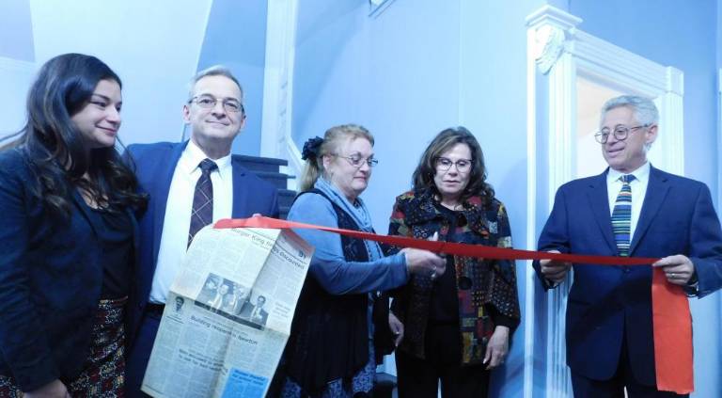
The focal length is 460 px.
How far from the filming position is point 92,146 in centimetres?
120

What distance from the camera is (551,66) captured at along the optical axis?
207 centimetres

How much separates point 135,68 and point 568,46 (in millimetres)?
3909

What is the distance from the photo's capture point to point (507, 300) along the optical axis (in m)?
1.81

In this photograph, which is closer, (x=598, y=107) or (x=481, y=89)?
(x=481, y=89)

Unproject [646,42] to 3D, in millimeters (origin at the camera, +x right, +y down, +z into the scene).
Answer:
(1598, -874, 2551)

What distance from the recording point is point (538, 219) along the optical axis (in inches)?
81.0

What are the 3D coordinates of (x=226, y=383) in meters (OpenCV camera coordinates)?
(-0.34, 0.47, 1.16)

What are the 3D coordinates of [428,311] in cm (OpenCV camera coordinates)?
(26, 43, 174)

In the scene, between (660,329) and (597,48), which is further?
(597,48)

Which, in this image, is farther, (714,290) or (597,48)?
(597,48)

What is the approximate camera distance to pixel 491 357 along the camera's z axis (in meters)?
1.75

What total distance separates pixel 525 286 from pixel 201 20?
166 inches

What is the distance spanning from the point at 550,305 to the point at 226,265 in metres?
1.49

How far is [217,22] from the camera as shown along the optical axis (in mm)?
4805

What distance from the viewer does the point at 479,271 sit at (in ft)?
5.86

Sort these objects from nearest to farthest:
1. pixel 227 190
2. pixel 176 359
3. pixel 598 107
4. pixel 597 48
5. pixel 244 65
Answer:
pixel 176 359, pixel 227 190, pixel 597 48, pixel 598 107, pixel 244 65

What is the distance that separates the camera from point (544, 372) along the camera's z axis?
2002 millimetres

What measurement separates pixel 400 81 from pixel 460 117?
2.57 ft

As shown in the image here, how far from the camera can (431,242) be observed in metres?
1.43

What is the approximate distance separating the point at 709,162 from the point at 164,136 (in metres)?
4.49

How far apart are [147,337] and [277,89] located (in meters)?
3.99

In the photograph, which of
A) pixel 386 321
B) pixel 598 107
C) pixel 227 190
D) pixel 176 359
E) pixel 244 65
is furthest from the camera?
pixel 244 65
